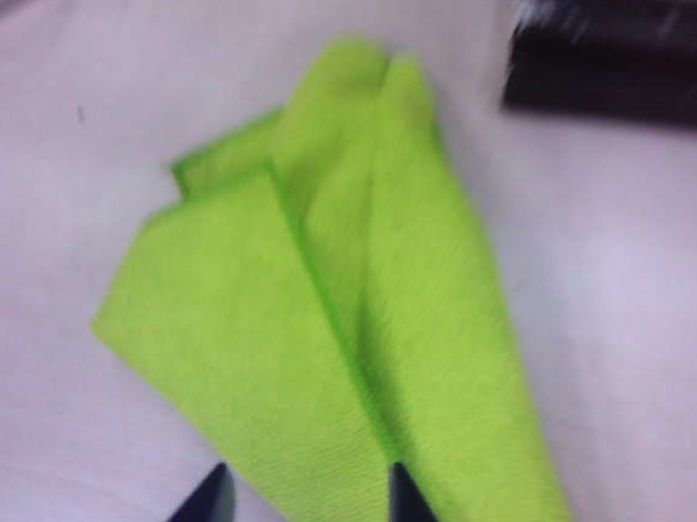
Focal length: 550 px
**Question:** How far off is the rag near [332, 353] from whoever took this picture?
**Answer:** ~0.223 m.

**Question:** How far off is pixel [690, 107] from whoever took this picture?
**Answer:** ~0.229 m.

**Question:** How far off is pixel [539, 366] from whoever took this picture?
**Answer:** ~0.233 m.

**Question:** How far off is pixel [670, 265] from whoever took this picture?
**Answer:** ~0.232 m.

**Question:** How far off is pixel [85, 256] from whoever took this picture?
**Answer:** ~0.291 m.

**Question:** How far off is pixel [523, 155] from whoever took this picture?
**Answer:** ~0.256 m.

**Question:** How far does pixel [217, 185] lie from the point of view of this shot?
**Answer:** ~0.279 m.

